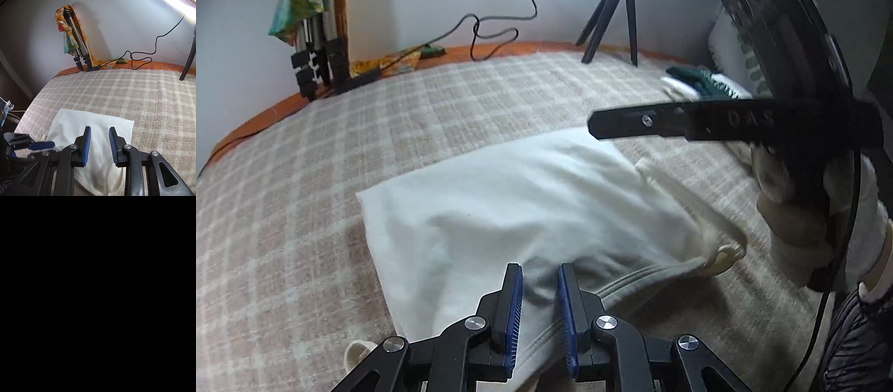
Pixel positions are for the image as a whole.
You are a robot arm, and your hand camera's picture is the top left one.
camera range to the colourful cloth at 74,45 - 32.1 cm
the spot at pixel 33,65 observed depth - 68.6 cm
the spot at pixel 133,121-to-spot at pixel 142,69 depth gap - 11.0 cm
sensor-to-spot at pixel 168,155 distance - 10.1 cm
